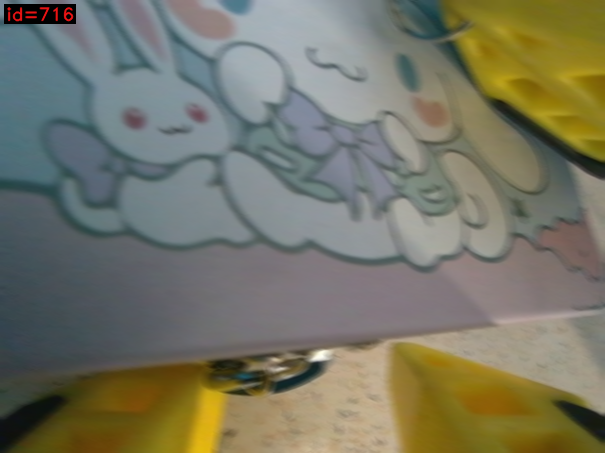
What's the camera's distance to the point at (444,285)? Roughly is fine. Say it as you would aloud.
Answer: Two inches.
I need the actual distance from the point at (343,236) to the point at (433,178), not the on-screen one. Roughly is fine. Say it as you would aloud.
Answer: One inch.
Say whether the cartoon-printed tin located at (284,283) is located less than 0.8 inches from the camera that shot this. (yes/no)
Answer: No.
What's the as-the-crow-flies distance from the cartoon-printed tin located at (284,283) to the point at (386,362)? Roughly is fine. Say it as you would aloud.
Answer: Five inches.
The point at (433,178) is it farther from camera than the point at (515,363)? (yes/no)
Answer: No.
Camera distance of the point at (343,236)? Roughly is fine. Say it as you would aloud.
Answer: Two inches.
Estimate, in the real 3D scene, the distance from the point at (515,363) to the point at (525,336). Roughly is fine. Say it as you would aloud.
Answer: One inch.
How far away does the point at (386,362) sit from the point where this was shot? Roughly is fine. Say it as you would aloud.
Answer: Six inches.
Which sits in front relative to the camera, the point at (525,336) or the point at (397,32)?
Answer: The point at (397,32).
